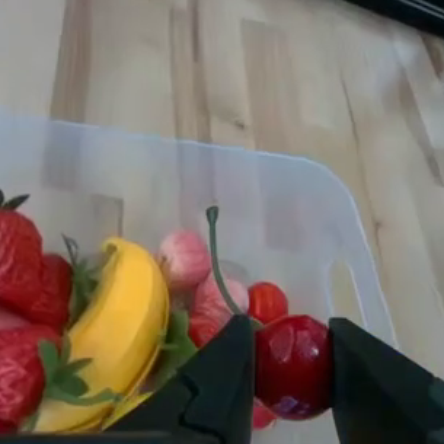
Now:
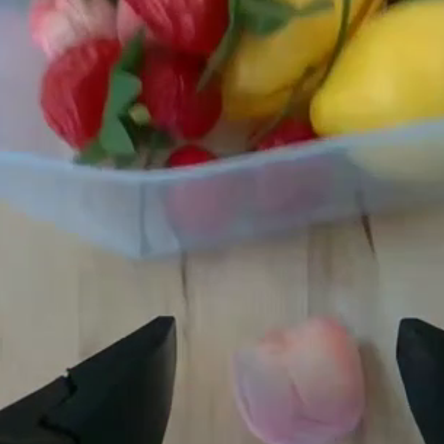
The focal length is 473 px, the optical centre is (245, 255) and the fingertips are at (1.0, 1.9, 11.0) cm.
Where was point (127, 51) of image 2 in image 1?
out of view
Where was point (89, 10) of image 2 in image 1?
out of view
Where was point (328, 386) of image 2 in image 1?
out of view
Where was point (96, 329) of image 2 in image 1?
out of view
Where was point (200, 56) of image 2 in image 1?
[8, 420]
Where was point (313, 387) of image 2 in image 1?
out of view
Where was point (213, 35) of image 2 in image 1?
[26, 409]
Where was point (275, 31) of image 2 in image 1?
[69, 404]
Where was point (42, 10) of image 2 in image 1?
out of view
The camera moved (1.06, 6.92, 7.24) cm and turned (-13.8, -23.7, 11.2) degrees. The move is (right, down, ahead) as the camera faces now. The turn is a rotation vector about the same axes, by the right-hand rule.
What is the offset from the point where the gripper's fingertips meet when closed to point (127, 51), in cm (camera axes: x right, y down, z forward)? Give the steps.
In image 1: out of view, so can't triangulate
Estimated depth ≈ 11.6 cm
Right of the camera = (x - centre x) × depth / focal length = (127 - 245) × 11.6 / 473 = -2.9 cm
Down from the camera = (y - centre y) × depth / focal length = (51 - 255) × 11.6 / 473 = -5.0 cm
Offset = (right, down, depth) - fingertips = (-2.9, -5.0, 11.6) - (1.0, 1.9, 11.0) = (-3.9, -6.9, 0.6) cm
Between the fingers? no
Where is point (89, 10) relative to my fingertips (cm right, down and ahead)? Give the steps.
In image 1: out of view, so can't triangulate
Estimated depth ≈ 13.2 cm
Right of the camera = (x - centre x) × depth / focal length = (89 - 245) × 13.2 / 473 = -4.4 cm
Down from the camera = (y - centre y) × depth / focal length = (10 - 255) × 13.2 / 473 = -6.8 cm
Offset = (right, down, depth) - fingertips = (-4.4, -6.8, 13.2) - (1.0, 1.9, 11.0) = (-5.4, -8.7, 2.2) cm
Between the fingers? no
